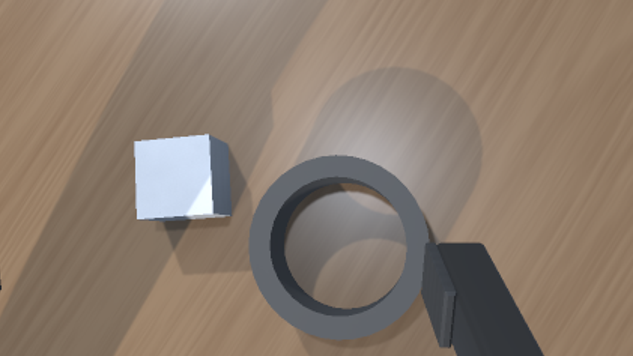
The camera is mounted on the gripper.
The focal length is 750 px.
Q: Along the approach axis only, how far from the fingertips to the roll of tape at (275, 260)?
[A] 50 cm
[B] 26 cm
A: [B] 26 cm
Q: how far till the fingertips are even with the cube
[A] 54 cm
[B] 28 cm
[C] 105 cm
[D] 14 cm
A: [B] 28 cm
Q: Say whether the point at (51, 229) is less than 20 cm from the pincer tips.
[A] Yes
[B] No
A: [B] No
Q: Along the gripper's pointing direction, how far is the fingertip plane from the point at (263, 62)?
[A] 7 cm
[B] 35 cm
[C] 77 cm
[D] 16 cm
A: [B] 35 cm
